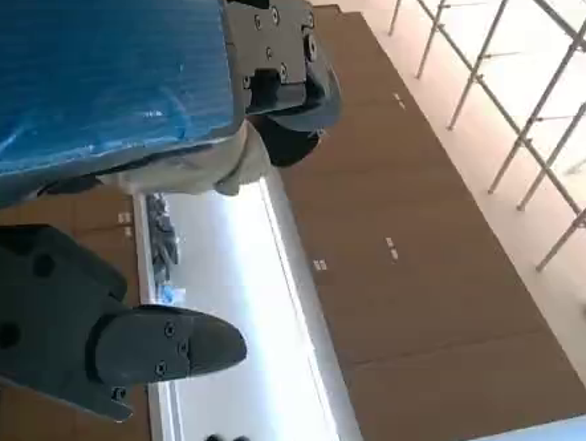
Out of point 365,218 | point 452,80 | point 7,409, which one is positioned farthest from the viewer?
point 452,80

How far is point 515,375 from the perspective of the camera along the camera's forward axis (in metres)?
2.104

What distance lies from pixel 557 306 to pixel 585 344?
20.9 centimetres

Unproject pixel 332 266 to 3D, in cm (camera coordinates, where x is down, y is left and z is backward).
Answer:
(20.8, -17.3, -237.5)

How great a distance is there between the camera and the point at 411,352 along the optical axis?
2133 millimetres

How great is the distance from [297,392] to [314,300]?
1.326 ft

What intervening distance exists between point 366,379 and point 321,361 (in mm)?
192

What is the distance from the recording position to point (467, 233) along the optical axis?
2540 millimetres

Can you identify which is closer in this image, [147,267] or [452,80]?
[147,267]

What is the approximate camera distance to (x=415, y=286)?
2336mm

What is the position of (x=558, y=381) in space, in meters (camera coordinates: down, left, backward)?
(0.637, -1.045, -2.105)

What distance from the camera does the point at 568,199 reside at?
280.4 centimetres

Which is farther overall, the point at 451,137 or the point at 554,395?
the point at 451,137

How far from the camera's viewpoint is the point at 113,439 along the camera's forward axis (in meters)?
1.800

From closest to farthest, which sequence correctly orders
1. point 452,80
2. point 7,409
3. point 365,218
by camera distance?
point 7,409, point 365,218, point 452,80

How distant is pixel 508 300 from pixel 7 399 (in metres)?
2.092

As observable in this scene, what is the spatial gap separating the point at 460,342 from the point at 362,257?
55.2cm

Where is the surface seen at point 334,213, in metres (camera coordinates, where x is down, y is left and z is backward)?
(-0.033, -0.198, -2.560)

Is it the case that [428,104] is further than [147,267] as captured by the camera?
Yes

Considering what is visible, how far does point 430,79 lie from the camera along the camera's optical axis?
11.559 feet

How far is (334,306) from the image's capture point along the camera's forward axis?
7.384ft

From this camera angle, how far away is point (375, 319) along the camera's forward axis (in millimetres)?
2219

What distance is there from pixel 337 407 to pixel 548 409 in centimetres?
79.9
